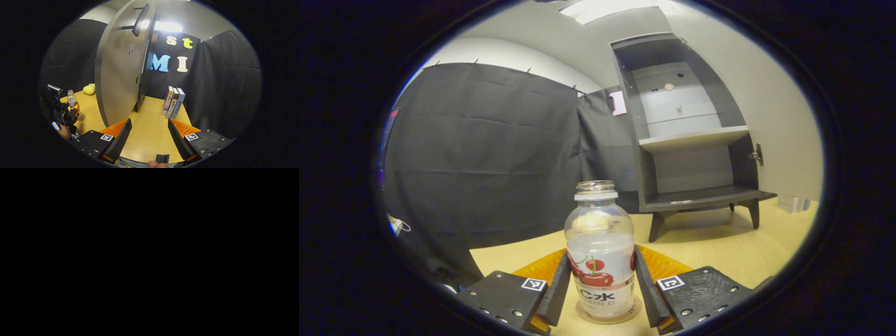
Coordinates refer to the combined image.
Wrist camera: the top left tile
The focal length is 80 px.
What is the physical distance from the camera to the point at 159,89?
0.940 metres

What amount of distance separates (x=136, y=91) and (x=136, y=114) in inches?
8.22

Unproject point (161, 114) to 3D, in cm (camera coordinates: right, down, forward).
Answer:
(8.7, 24.4, 52.2)

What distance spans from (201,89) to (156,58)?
0.747 metres

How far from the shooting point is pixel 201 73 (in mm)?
833

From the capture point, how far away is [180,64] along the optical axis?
936mm

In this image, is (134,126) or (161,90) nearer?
(134,126)

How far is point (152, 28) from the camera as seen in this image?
1.102 feet

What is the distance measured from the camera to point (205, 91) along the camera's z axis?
2.442ft

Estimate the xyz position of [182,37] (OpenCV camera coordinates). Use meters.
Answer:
(0.563, -0.968, 0.974)

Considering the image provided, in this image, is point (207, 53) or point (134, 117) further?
point (207, 53)

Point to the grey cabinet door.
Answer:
(116, 76)

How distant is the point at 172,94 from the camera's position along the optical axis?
437 millimetres

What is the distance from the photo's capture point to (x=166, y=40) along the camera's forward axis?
0.967m

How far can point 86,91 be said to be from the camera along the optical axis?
0.520 meters

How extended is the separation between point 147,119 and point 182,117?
11.41 inches

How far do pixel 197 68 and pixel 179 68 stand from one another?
0.279m

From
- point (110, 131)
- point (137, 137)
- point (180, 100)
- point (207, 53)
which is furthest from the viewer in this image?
point (207, 53)
